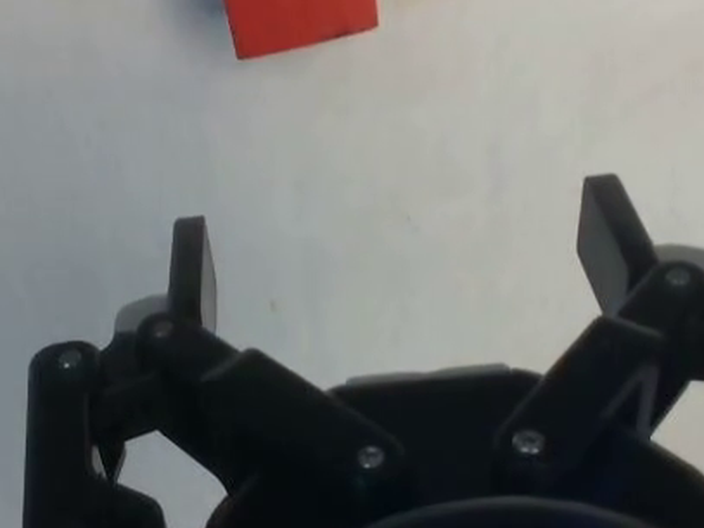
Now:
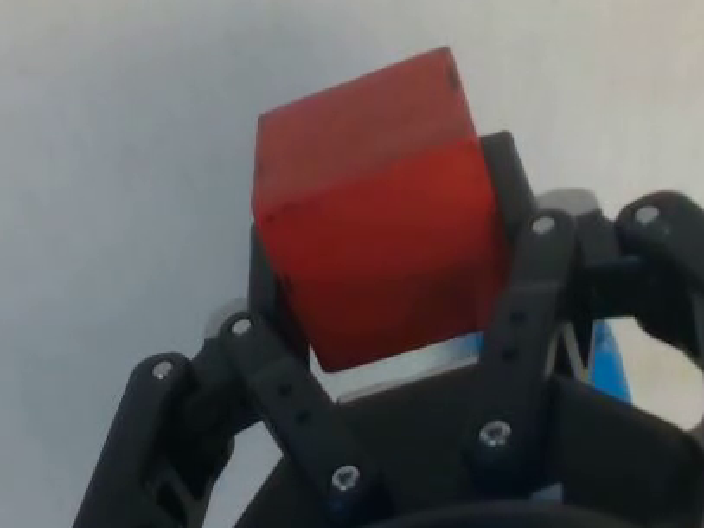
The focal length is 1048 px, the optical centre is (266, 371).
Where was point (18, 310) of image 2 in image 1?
out of view
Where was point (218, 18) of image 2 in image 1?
[152, 230]
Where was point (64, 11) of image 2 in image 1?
[20, 216]
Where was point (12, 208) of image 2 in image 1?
out of view
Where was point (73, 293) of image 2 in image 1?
out of view
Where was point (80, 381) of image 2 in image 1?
out of view
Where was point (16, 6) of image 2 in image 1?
out of view
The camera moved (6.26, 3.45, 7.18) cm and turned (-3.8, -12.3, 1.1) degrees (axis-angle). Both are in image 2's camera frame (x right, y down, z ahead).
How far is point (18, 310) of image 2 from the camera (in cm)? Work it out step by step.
Match in image 1: out of view, so can't triangulate
Estimated depth ~ 46.9 cm
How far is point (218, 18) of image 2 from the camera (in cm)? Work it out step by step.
Match in image 1: (152, 230)
Lens distortion: small
Without the rotation = (152, 230) rotated by (3.8, 12.3, -1.1) degrees = (375, 158)
Parallax in x = 375 - 218 = 157 px
Pixels from centre = 375 - 266 = 109 px
Depth = (focal length * move right - pixels from centre * move ahead) / parallax = (1048 * 6.26 - 109 * 7.18) / 157 = (6560.48 - 782.62) / 157 = 5777.86 / 157 = 36.8 cm
